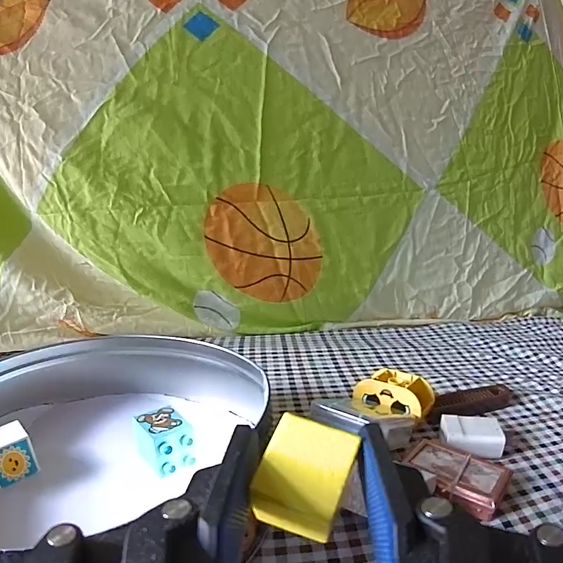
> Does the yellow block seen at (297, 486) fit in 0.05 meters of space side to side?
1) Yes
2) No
1
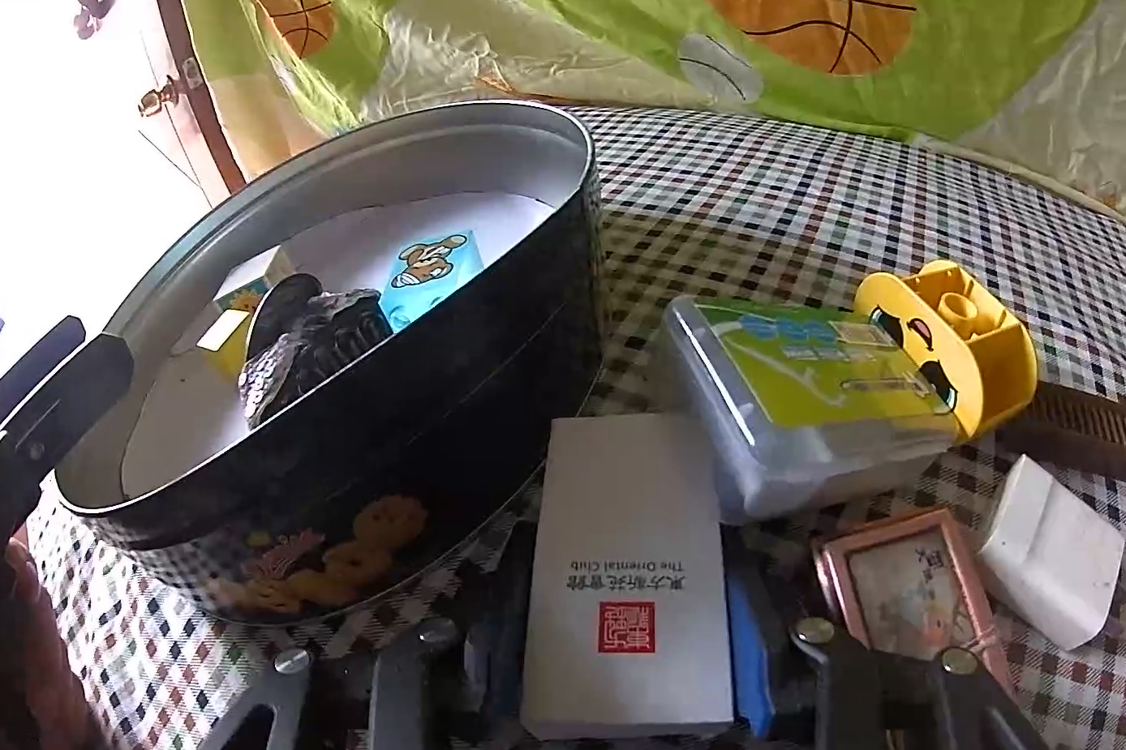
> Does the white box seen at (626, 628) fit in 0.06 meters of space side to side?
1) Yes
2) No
1
